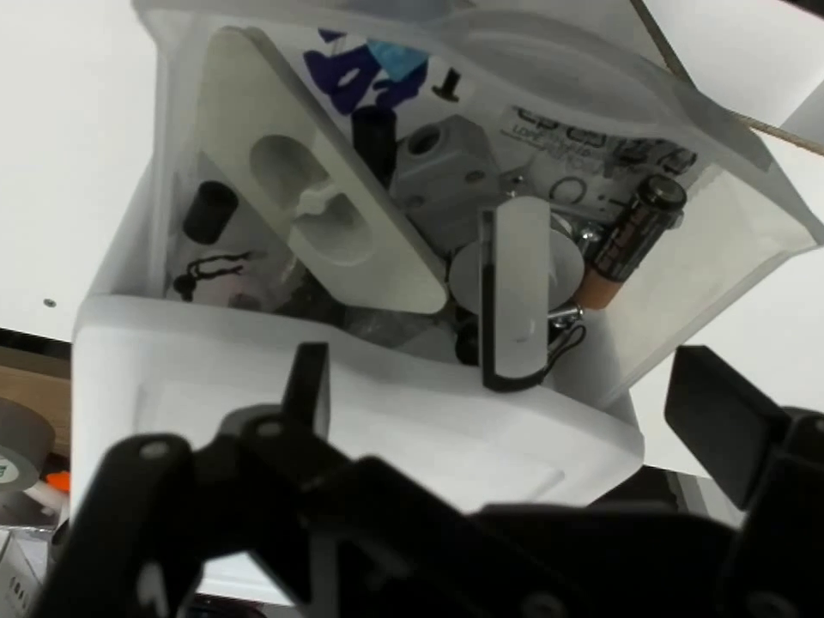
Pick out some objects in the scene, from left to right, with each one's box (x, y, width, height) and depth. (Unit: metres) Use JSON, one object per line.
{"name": "black plastic cylinder", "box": [182, 181, 57, 64], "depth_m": 0.187}
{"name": "white oval plastic part", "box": [198, 27, 249, 286], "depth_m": 0.159}
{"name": "black plastic cylinder", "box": [350, 106, 47, 81], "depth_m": 0.167}
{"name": "black and white device", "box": [479, 197, 72, 194], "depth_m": 0.169}

